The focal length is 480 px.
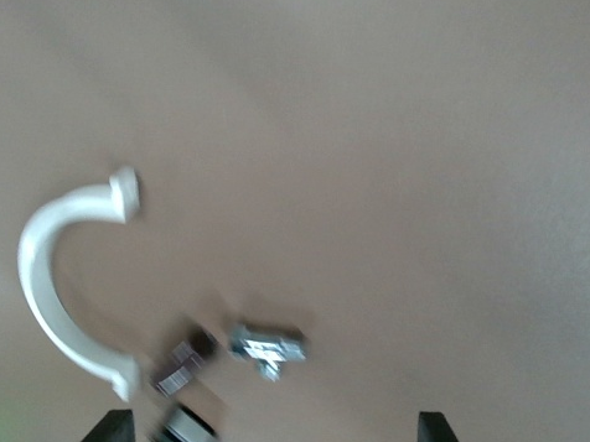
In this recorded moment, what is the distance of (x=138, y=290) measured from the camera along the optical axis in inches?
15.65

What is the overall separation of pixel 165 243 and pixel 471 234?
0.748 ft

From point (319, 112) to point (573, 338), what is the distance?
0.25 m

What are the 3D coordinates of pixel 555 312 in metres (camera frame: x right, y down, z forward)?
(0.188, 0.066, 0.335)

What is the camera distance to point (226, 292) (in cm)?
38.2

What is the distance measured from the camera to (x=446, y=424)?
0.14 meters

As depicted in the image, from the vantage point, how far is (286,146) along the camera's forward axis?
333 millimetres

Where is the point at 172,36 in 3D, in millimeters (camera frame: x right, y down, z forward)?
(-79, -120, 323)

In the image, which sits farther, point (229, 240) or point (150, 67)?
point (229, 240)

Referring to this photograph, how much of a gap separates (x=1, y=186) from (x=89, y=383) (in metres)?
0.19

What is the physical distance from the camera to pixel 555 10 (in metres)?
0.28

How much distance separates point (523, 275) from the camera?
0.33 metres

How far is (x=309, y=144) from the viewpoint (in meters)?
0.33

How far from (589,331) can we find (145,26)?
373 millimetres

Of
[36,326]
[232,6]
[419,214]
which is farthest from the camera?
[36,326]

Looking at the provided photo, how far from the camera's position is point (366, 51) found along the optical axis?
0.993 feet

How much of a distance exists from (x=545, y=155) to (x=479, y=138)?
0.04 metres

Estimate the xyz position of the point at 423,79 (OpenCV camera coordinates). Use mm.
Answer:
(79, -87, 302)

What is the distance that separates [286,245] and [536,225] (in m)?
0.17

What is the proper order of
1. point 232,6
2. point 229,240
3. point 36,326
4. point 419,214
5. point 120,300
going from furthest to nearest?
point 36,326
point 120,300
point 229,240
point 419,214
point 232,6

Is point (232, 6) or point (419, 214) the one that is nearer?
point (232, 6)

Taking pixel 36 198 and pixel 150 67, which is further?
pixel 36 198

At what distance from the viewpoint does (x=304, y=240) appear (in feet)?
1.16
